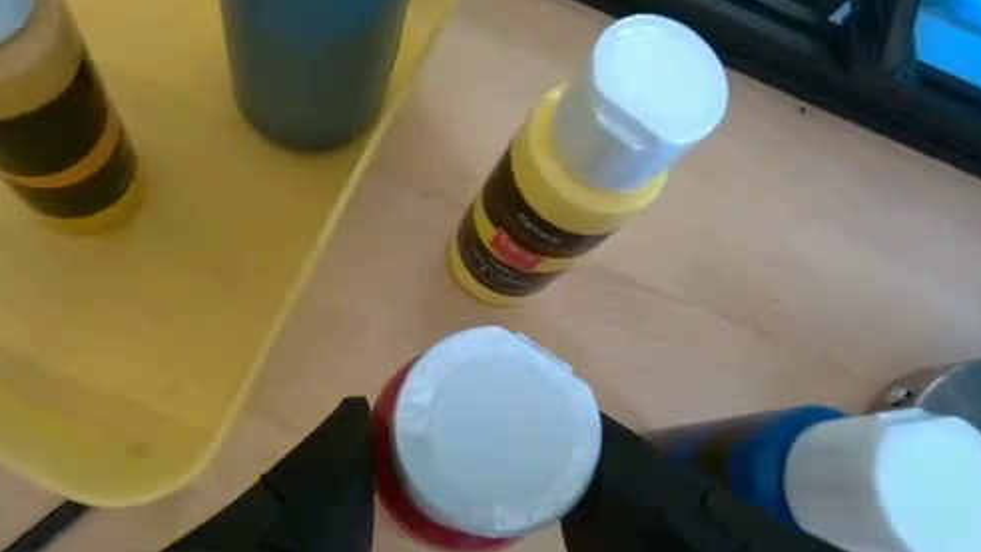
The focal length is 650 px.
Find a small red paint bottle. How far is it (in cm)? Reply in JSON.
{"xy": [477, 449], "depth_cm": 8.2}
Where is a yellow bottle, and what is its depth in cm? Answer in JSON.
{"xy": [583, 154], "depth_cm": 12.8}
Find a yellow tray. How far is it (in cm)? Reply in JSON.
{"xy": [76, 343], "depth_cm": 18.3}
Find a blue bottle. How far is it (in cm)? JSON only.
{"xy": [862, 481], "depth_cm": 11.0}
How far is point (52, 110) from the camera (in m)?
0.135
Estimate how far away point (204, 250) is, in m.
0.196
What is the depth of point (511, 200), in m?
0.153
